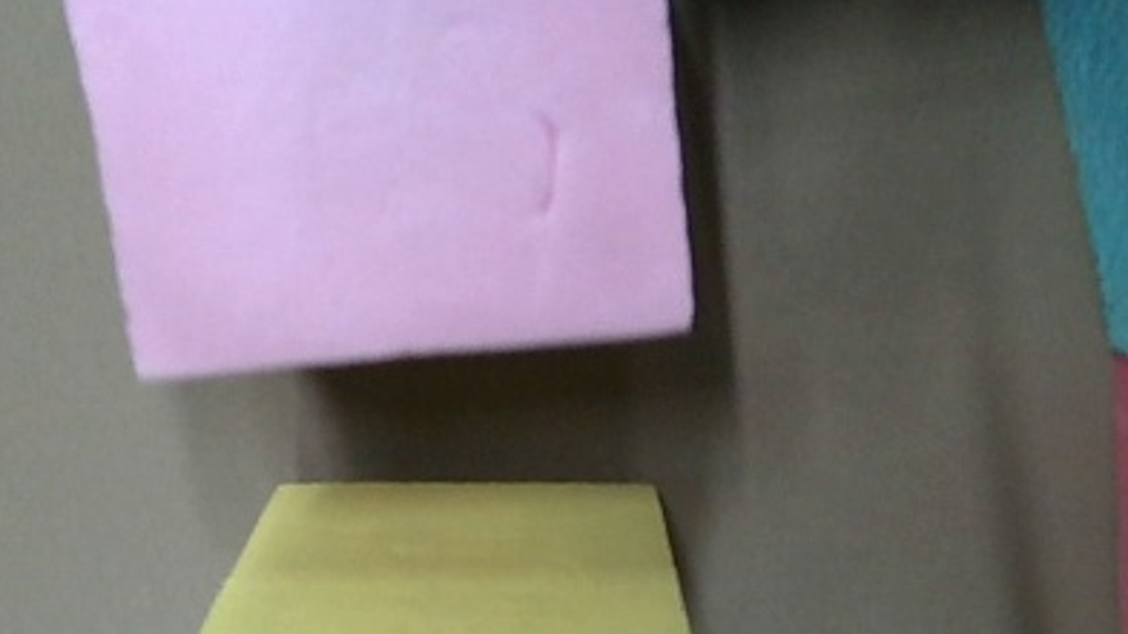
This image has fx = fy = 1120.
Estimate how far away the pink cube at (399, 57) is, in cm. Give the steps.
Physical span ~ 6.1 cm
Edge pixels: (86, 91), (666, 29)
Span in the image = sqrt((666 - 86)**2 + (91 - 29)**2) = 583 px
Distance = focal length * physical span / span in the image = 1120 * 6.1 / 583 = 11.7 cm
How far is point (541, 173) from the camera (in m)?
0.116
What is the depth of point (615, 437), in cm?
18.2
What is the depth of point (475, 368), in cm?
18.1
